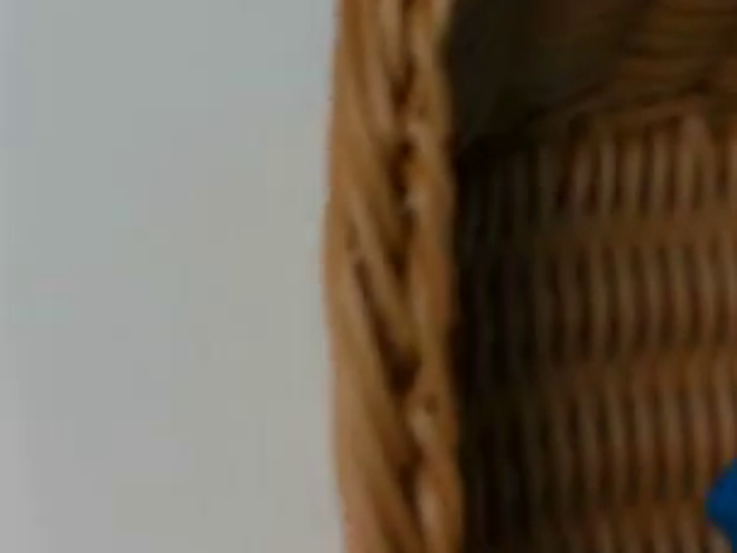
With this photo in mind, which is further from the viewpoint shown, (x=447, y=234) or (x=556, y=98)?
(x=556, y=98)

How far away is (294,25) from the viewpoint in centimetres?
26.1

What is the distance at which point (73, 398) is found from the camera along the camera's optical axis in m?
0.246

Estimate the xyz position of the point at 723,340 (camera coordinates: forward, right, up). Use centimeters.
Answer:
(28.3, 6.7, -1.2)

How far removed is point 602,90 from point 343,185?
91 millimetres

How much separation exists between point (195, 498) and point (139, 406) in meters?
0.019

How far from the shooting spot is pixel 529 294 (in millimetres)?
270

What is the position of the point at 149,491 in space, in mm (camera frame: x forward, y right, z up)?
(250, -37, -36)

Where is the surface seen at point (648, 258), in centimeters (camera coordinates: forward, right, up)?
(27.9, 5.2, 0.3)

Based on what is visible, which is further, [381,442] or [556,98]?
[556,98]

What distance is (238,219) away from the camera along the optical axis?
0.257 m

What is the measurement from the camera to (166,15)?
0.253 meters

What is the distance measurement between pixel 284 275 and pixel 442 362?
0.218 feet

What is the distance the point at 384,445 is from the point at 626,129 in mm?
107

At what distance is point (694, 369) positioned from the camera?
0.919ft

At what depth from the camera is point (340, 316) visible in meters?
0.197

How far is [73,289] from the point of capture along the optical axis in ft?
0.810

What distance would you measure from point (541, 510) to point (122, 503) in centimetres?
7.5

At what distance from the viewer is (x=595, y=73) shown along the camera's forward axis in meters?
0.266

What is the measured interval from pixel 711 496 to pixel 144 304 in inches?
4.33
